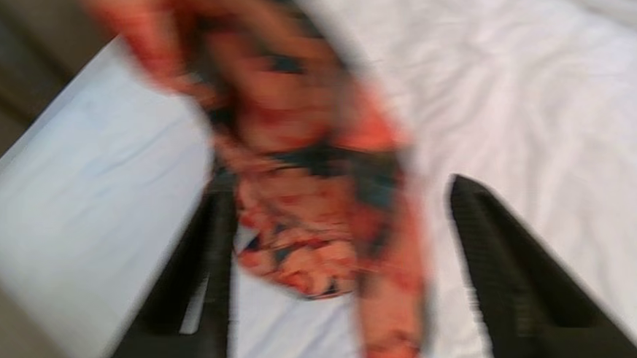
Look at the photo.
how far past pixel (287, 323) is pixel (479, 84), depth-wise around 4.5 inches
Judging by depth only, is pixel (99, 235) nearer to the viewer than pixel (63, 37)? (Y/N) Y
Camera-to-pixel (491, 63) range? around 34.2 inches
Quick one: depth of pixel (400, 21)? around 36.0 inches
